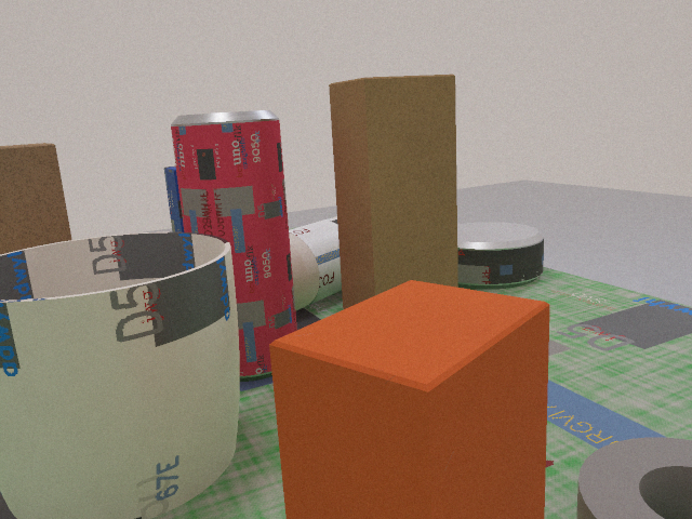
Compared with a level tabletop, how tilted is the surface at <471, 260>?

Roughly 90 degrees

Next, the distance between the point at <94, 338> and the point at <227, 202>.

Roughly 11.3 centimeters

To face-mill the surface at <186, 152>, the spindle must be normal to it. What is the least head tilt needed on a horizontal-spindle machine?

Roughly 0 degrees

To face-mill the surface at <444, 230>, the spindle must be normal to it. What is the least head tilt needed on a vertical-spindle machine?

Roughly 90 degrees

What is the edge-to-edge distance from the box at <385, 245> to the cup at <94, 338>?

Roughly 7.1 centimeters

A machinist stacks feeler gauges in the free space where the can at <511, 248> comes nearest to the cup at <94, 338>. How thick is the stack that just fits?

Roughly 21.8 centimeters

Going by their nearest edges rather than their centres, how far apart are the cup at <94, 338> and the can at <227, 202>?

Roughly 2.0 centimeters

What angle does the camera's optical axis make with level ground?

Roughly 14 degrees

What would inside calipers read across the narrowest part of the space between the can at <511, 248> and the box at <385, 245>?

Roughly 9.5 centimeters

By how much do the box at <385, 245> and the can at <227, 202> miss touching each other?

Roughly 2.6 centimeters

